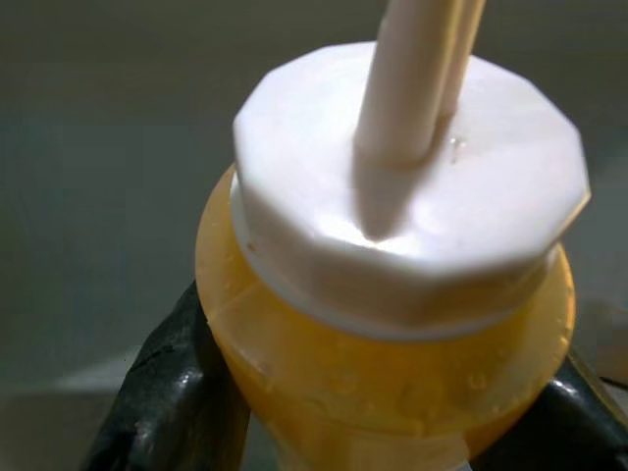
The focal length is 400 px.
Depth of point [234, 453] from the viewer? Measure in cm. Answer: 7.2 centimeters.
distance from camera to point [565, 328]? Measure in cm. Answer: 6.2 centimeters.
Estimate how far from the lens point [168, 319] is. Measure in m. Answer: 0.066 meters.
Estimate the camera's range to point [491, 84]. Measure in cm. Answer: 6.0 centimeters.
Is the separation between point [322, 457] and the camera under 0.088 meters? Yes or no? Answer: Yes.
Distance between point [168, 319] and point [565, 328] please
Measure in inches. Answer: 2.6 inches.
